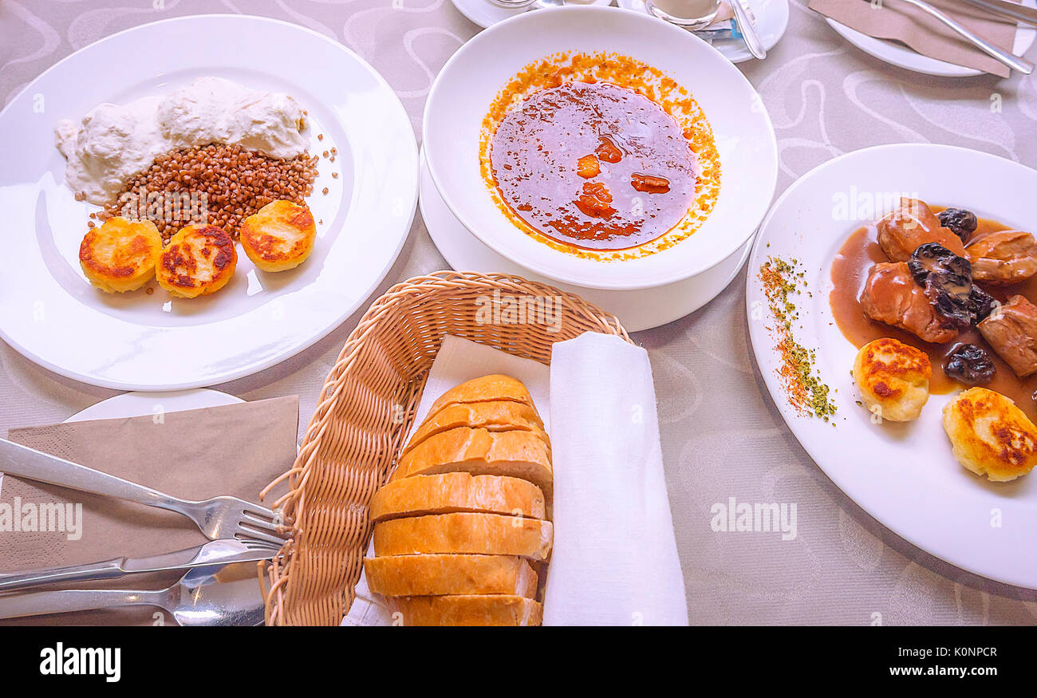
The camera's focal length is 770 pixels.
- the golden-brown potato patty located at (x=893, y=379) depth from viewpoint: 47.0 cm
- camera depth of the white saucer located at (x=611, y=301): 51.2 cm
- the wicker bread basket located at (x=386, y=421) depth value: 47.5 cm
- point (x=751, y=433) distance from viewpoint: 49.2 cm
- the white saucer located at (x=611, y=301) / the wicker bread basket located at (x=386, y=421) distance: 16.7 cm
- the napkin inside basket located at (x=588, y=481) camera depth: 40.8 cm
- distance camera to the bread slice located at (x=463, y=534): 39.4 cm
